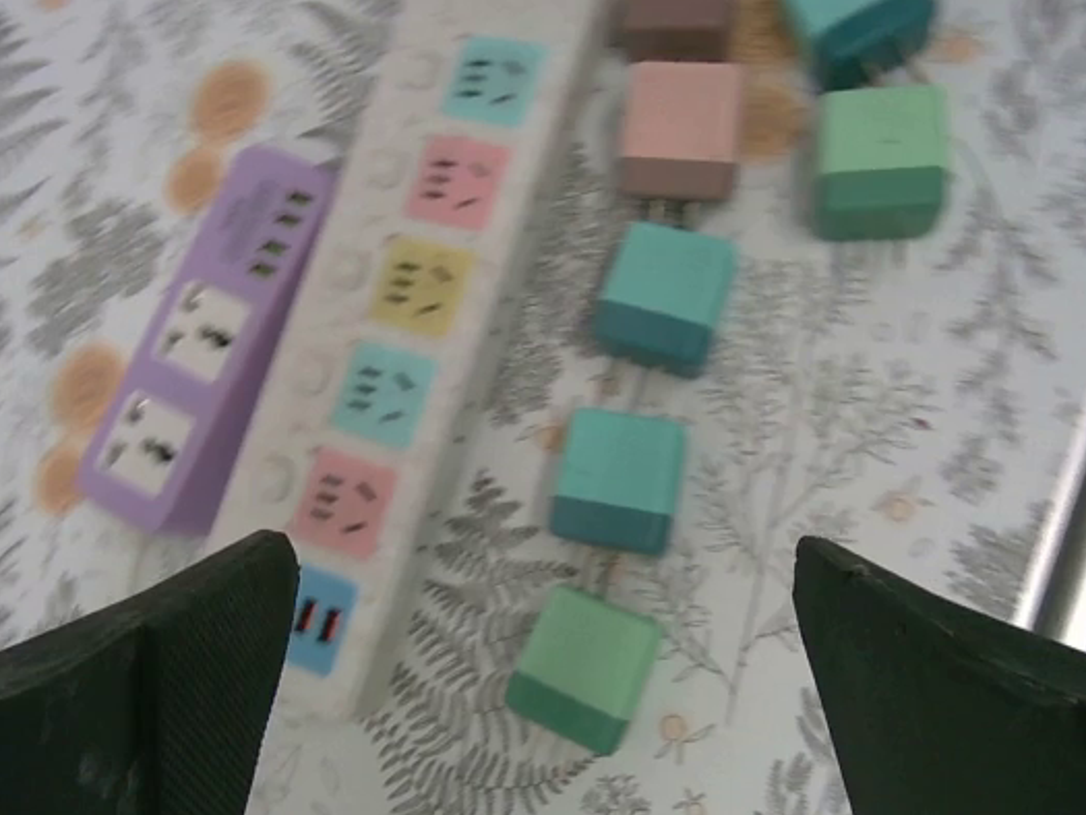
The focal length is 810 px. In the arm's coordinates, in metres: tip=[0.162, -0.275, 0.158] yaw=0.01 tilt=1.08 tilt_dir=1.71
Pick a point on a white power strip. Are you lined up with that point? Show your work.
White power strip: pixel (383, 369)
Where the gripper would land if it went straight down: (645, 580)
Error right in the picture ~ -0.088 m
Error up in the picture ~ 0.076 m
Picture right, in the arm's axes = (cos(yaw), sin(yaw)) = (cos(0.01), sin(0.01)) = (1.000, 0.010)
Picture up, in the arm's axes = (-sin(yaw), cos(yaw)) = (-0.010, 1.000)
Move = error right * picture right + error up * picture up = -0.088 * (1.000, 0.010) + 0.076 * (-0.010, 1.000) = (-0.089, 0.075) m
Target = tip + move = (0.162, -0.275) + (-0.089, 0.075) = (0.073, -0.200) m
Length of the move = sqrt((-0.089)**2 + 0.075**2) = 0.116 m
Lined up (within 0.02 m)? 0.116 >= 0.02, so no
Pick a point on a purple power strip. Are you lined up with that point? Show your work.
Purple power strip: pixel (158, 462)
Where the gripper would land if it went straight down: (645, 580)
Error right in the picture ~ -0.184 m
Error up in the picture ~ 0.046 m
Picture right, in the arm's axes = (cos(yaw), sin(yaw)) = (cos(0.01), sin(0.01)) = (1.000, 0.010)
Picture up, in the arm's axes = (-sin(yaw), cos(yaw)) = (-0.010, 1.000)
Move = error right * picture right + error up * picture up = -0.184 * (1.000, 0.010) + 0.046 * (-0.010, 1.000) = (-0.184, 0.044) m
Target = tip + move = (0.162, -0.275) + (-0.184, 0.044) = (-0.022, -0.231) m
Length of the move = sqrt((-0.184)**2 + 0.044**2) = 0.189 m
Lined up (within 0.02 m)? 0.189 >= 0.02, so no
